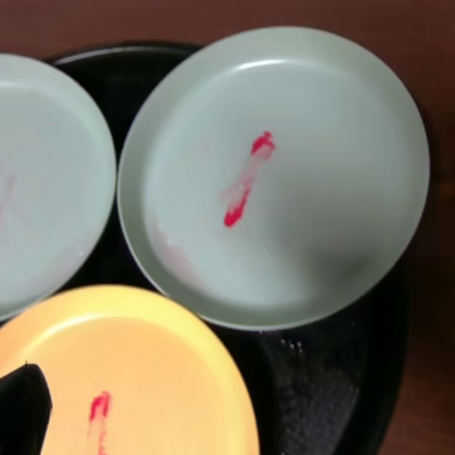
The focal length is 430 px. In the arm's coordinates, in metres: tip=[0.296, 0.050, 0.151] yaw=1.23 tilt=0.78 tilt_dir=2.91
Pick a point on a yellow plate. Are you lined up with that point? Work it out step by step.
Yellow plate: at (152, 413)
Spot straight below the gripper: (276, 392)
Error right in the image ≈ -0.066 m
Error up in the image ≈ -0.012 m
Image right, in the arm's axes = (cos(yaw), sin(yaw)) = (cos(1.23), sin(1.23)) = (0.334, 0.942)
Image up, in the arm's axes = (-sin(yaw), cos(yaw)) = (-0.942, 0.334)
Move = error right * image right + error up * image up = -0.066 * (0.334, 0.942) + (-0.012) * (-0.942, 0.334) = (-0.011, -0.066) m
New position = tip + move = (0.296, 0.050) + (-0.011, -0.066) = (0.285, -0.016) m
Length of the move = sqrt((-0.011)^2 + (-0.066)^2) = 0.067 m
Lined up (within 0.02 m)? 0.067 >= 0.02, so no
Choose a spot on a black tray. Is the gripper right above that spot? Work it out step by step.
Black tray: at (322, 369)
Spot straight below the gripper: (276, 392)
Error right in the image ≈ 0.026 m
Error up in the image ≈ 0.013 m
Image right, in the arm's axes = (cos(yaw), sin(yaw)) = (cos(1.23), sin(1.23)) = (0.334, 0.942)
Image up, in the arm's axes = (-sin(yaw), cos(yaw)) = (-0.942, 0.334)
Move = error right * image right + error up * image up = 0.026 * (0.334, 0.942) + 0.013 * (-0.942, 0.334) = (-0.004, 0.029) m
New position = tip + move = (0.296, 0.050) + (-0.004, 0.029) = (0.292, 0.079) m
Length of the move = sqrt((-0.004)^2 + 0.029^2) = 0.029 m
Lined up (within 0.02 m)? 0.029 >= 0.02, so no
